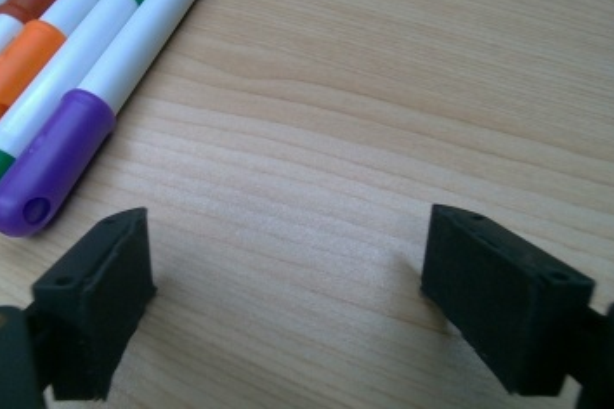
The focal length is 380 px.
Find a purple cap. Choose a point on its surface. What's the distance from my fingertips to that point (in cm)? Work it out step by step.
Where the fingertips would meet: pixel (284, 222), depth ≈ 11.2 cm
Purple cap: pixel (33, 188), depth ≈ 9.9 cm
Ahead = object depth − fingertip depth = 9.9 − 11.2 = -1.3 cm
Right of the fingertips ≈ -6.7 cm
Down from the fingertips ≈ -1.0 cm
Distance = √(ahead² + right² + down²) = √((-1.3)² + (-6.7)² + (-1.0)²) = 6.9 cm
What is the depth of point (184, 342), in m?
0.10
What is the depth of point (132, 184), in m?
0.12
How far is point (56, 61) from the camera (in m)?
0.12
